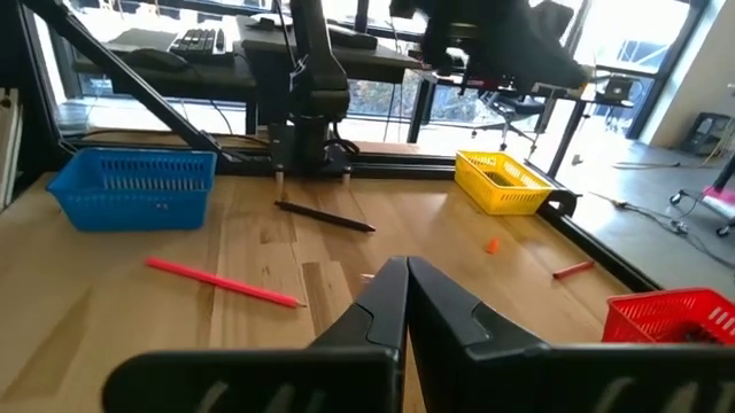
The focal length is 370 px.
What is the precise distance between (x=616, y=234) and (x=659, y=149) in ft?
10.557

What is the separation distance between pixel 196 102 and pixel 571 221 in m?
0.835

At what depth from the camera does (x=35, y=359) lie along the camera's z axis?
27.1cm

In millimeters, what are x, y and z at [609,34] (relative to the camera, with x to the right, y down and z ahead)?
(2621, -1928, 4124)

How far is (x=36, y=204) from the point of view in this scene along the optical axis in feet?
1.413

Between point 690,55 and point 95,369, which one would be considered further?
point 690,55

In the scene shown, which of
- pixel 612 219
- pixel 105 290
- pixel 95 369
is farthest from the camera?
pixel 612 219

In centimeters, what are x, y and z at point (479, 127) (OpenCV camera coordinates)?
(110.0, -83.3, 391.2)

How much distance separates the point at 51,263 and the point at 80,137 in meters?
0.274

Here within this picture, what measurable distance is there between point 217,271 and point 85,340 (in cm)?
12.1

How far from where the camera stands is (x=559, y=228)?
588 millimetres

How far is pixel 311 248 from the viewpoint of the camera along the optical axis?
44.5 cm

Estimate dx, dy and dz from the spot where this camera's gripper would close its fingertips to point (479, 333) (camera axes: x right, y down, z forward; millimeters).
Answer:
(7, 3, -47)

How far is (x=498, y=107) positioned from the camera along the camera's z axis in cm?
380.7

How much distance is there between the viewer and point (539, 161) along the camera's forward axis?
3.515 m

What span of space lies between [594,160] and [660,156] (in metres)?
1.336

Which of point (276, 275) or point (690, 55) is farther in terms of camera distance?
point (690, 55)

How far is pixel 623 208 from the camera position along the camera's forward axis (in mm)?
3003

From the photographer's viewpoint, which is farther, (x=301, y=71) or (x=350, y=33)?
(x=350, y=33)

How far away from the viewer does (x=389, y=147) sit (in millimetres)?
777

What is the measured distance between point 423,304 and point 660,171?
5085 mm

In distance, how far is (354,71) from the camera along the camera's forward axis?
0.963 m

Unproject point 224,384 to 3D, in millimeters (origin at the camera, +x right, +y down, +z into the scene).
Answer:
(-14, 17, 36)

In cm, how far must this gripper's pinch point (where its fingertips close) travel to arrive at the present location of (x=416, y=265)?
1.3

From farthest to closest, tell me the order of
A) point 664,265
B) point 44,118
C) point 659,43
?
point 659,43
point 664,265
point 44,118

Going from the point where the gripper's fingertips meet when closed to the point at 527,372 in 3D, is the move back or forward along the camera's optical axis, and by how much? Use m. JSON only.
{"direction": "back", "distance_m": 0.071}

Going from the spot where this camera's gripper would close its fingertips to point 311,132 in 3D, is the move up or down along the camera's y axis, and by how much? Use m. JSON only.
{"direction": "up", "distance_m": 0.135}
